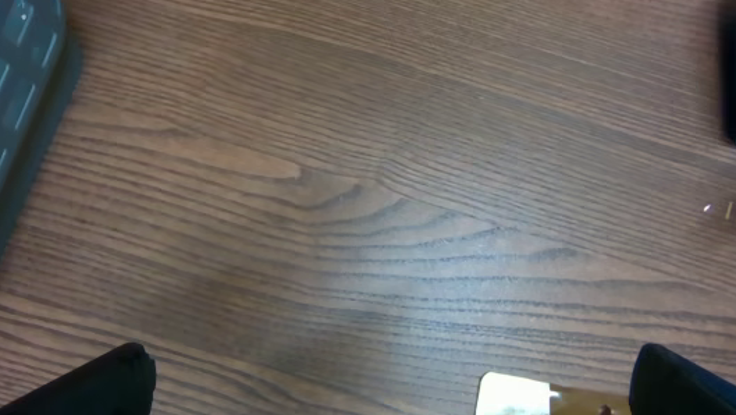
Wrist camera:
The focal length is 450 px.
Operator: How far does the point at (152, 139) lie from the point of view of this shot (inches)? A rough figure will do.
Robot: The point at (152, 139) sits about 11 in away.
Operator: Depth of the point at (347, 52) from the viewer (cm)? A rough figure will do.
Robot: The point at (347, 52) sits about 31 cm away.
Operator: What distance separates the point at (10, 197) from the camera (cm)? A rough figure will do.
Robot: It's about 26 cm away.
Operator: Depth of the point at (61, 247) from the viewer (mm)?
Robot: It's roughly 273 mm from the lens.
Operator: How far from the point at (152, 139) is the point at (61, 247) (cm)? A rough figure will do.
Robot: Just about 8 cm.
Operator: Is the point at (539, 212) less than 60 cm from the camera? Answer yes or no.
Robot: yes
